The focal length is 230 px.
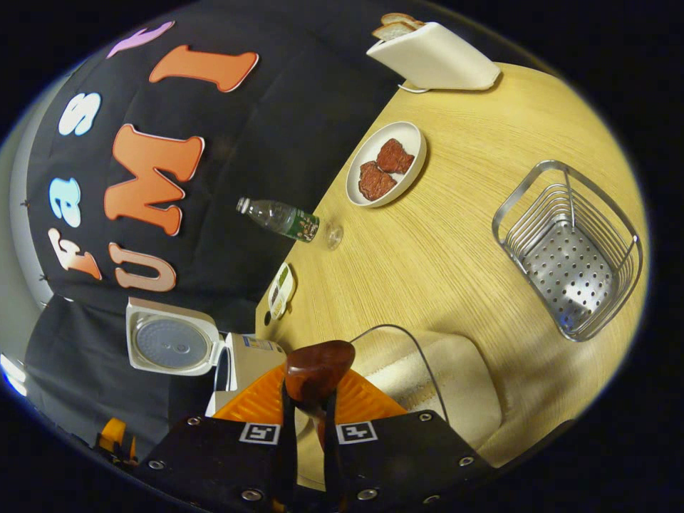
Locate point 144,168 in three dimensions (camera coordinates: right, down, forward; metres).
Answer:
(-0.515, -0.281, 0.389)

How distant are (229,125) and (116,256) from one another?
64.0 centimetres

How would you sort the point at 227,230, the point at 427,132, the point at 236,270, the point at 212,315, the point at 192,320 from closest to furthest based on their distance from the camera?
the point at 427,132, the point at 192,320, the point at 227,230, the point at 236,270, the point at 212,315

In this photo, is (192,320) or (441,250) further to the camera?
(192,320)

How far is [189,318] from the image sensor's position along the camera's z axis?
0.38 m

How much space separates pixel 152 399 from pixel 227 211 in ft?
3.63

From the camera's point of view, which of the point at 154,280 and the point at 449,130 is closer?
the point at 449,130

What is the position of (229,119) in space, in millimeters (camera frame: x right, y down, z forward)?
(-254, -383, 403)

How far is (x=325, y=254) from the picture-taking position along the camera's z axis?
1.634ft

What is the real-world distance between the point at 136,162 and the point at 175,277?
1.633 feet

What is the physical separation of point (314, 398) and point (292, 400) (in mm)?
11

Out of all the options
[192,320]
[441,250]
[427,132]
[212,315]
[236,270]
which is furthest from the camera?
[212,315]

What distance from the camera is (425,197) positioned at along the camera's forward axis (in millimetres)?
294

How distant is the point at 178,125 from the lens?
0.36 metres

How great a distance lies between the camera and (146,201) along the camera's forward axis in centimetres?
45.4

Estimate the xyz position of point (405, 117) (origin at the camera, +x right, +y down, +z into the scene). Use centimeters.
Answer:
(14.5, -32.4, 37.5)

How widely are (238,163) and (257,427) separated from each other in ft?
1.99

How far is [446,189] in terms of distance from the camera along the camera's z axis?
0.862 feet

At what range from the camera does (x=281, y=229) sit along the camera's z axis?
0.41m

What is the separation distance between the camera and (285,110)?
0.43 m

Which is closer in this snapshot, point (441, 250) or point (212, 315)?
point (441, 250)

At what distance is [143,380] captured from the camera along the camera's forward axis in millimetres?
579

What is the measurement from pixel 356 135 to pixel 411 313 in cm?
51.4
